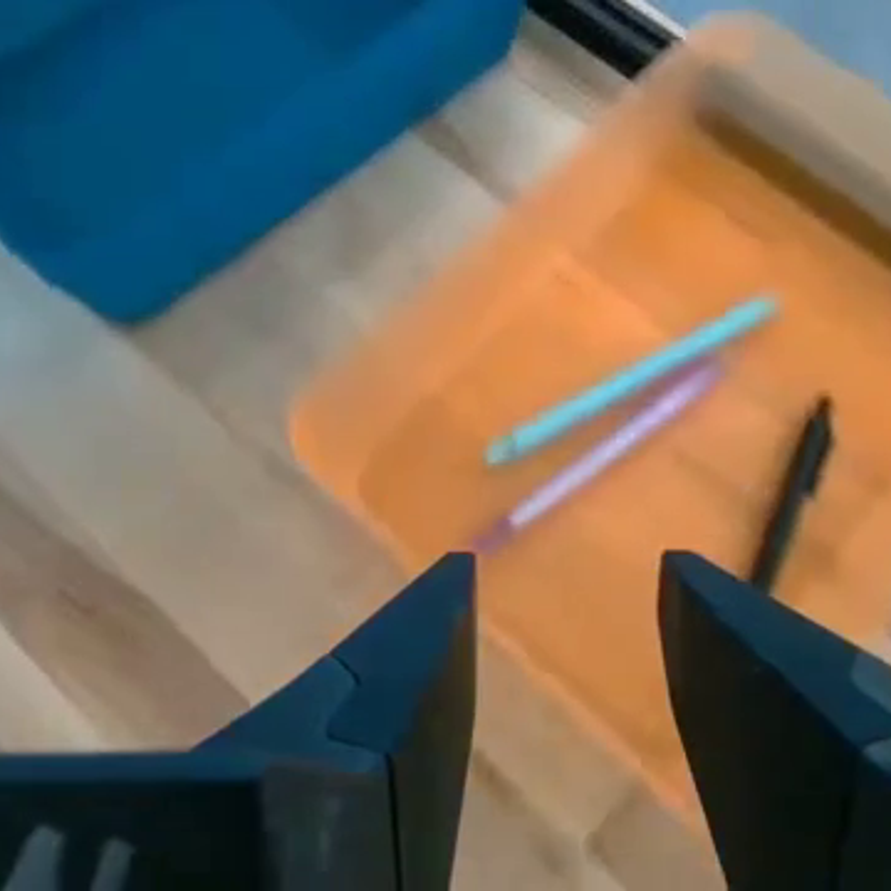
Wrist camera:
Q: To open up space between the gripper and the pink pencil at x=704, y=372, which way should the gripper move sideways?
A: left
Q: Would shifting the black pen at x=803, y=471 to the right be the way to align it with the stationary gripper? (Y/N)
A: N
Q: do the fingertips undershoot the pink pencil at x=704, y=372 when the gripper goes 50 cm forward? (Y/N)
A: N
